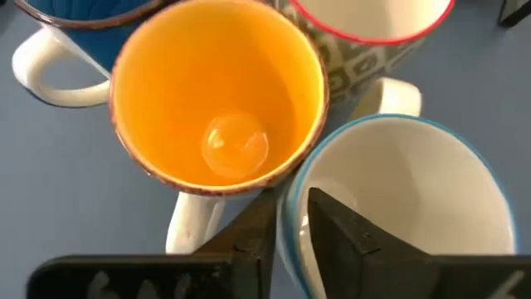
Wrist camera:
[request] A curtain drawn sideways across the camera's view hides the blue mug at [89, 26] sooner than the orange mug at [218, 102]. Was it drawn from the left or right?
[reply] Left
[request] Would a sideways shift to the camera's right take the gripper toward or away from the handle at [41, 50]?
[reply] Away from
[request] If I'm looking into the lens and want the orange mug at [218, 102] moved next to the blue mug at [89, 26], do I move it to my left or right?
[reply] Right
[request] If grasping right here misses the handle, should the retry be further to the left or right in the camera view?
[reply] Left
